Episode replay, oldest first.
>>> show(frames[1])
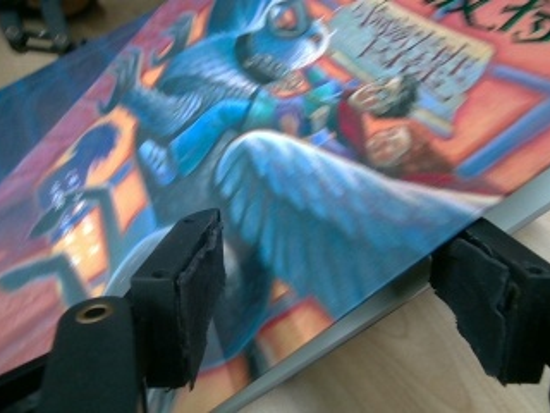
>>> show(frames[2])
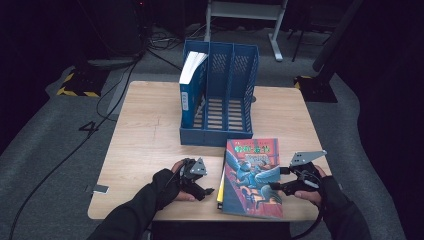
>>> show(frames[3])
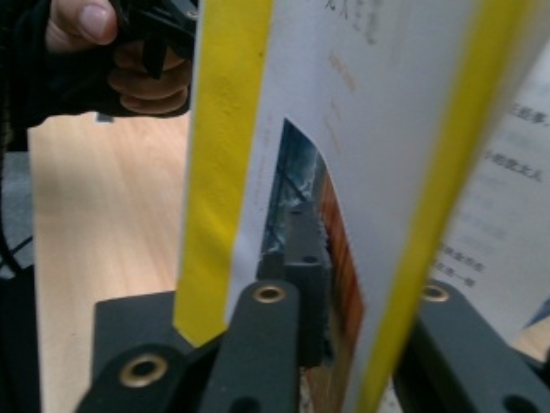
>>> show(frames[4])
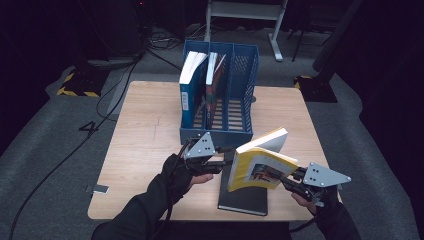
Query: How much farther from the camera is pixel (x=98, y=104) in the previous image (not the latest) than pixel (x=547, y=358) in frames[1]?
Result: 237 mm.
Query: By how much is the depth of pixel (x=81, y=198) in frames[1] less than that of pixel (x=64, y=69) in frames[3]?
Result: 162 mm.
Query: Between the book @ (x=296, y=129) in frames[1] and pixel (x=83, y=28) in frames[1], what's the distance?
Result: 269 mm.
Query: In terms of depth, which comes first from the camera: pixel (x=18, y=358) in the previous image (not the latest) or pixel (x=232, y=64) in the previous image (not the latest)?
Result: Pixel (x=232, y=64) in the previous image (not the latest).
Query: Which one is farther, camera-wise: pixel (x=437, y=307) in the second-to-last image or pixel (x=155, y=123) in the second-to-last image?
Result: Pixel (x=155, y=123) in the second-to-last image.
